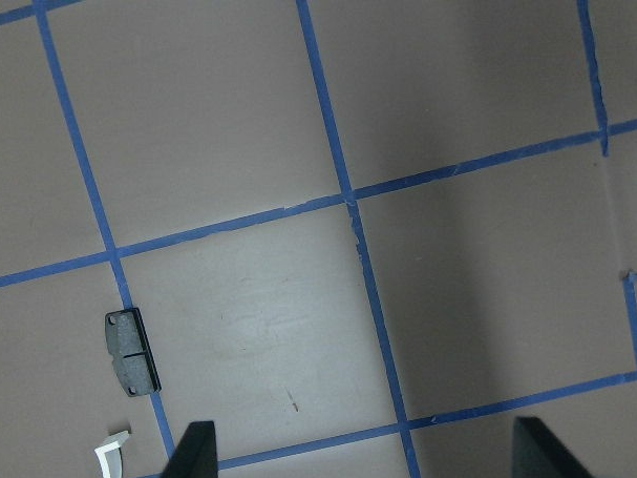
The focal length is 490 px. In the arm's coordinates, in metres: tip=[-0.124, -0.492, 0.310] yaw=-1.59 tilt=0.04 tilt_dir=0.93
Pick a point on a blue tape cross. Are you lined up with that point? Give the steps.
Blue tape cross: at (166, 425)
Where the gripper would land: (349, 283)
Error right in the picture ≈ -0.191 m
Error up in the picture ≈ -0.147 m
Picture right, in the arm's axes = (cos(yaw), sin(yaw)) = (cos(-1.59), sin(-1.59)) = (-0.019, -1.000)
Picture up, in the arm's axes = (-sin(yaw), cos(yaw)) = (1.000, -0.019)
Move = error right · picture right + error up · picture up = -0.191 · (-0.019, -1.000) + (-0.147) · (1.000, -0.019) = (-0.143, 0.194) m
Goal = tip + move = (-0.124, -0.492) + (-0.143, 0.194) = (-0.267, -0.298) m
Length of the move = √((-0.143)² + 0.194²) = 0.241 m
Lined up (within 0.02 m)? 0.241 ≥ 0.02, so no
